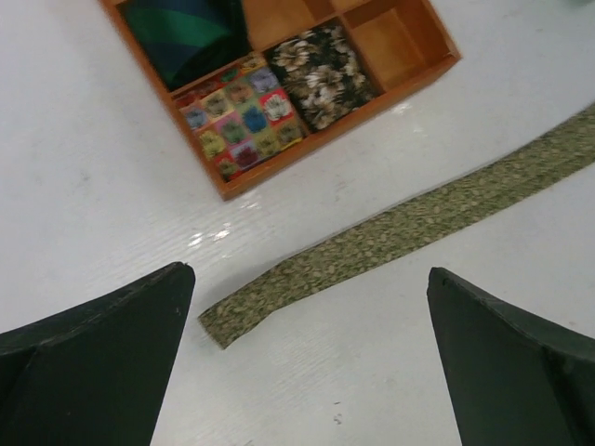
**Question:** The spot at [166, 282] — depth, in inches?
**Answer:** about 5.0 in

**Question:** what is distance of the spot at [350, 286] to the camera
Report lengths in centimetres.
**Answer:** about 38.8 cm

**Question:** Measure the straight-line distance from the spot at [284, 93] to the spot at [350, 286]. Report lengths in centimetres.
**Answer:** about 18.8 cm

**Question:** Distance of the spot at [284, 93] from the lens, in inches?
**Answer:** about 12.7 in

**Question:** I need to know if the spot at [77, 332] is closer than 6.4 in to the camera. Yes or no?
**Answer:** yes

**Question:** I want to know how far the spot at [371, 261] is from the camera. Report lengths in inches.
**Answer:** about 15.4 in

